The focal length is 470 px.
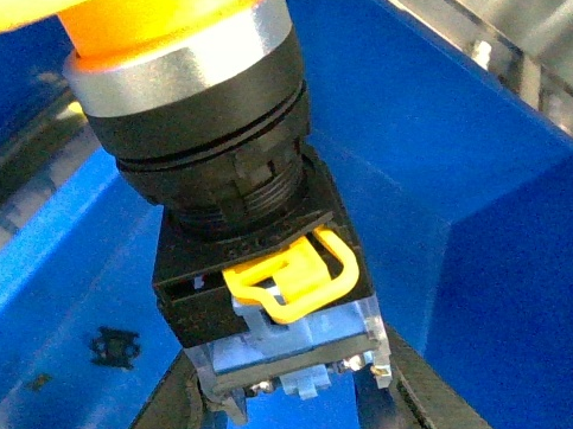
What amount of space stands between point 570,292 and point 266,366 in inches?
15.70

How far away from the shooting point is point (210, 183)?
6.4cm

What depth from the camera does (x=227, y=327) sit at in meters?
0.072

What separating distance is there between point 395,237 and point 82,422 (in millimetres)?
389

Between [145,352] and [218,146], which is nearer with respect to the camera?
[218,146]

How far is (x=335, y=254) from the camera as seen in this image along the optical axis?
0.069 meters

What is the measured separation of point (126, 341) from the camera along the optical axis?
0.352 metres

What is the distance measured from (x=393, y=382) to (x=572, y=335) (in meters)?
0.356

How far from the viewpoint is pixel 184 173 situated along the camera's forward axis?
0.063 m

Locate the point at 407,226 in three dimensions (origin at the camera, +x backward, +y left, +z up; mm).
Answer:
(-580, -145, -15)

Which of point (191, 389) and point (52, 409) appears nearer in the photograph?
point (191, 389)

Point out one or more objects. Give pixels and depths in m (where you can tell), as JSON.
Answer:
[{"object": "yellow button", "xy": [163, 1], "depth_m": 0.056}, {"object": "box", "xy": [489, 229]}]

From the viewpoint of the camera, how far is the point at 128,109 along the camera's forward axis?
6.1 cm

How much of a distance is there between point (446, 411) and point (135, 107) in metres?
0.062

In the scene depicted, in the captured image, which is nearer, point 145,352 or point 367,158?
point 145,352

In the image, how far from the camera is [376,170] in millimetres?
586

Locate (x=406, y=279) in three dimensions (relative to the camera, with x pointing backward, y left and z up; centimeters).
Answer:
(-54.5, -13.5, -7.4)

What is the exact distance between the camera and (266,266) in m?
0.068
